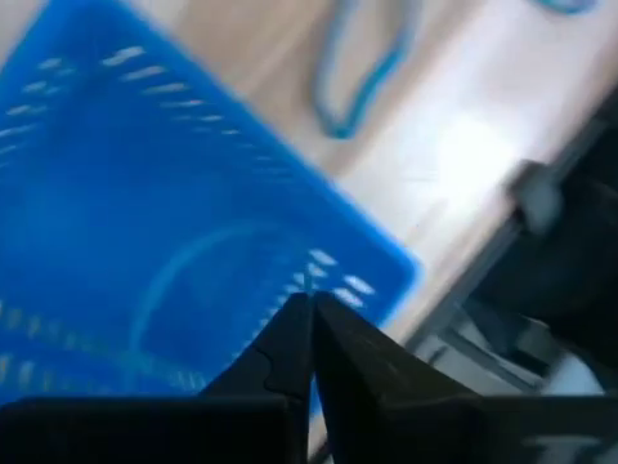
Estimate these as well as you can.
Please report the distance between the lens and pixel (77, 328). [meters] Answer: 0.164 meters
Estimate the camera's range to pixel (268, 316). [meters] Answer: 0.209 meters
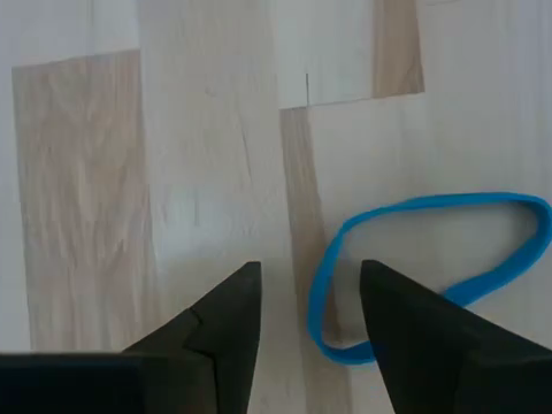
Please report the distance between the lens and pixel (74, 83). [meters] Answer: 0.121 meters
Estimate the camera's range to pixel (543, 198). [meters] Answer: 0.104 meters
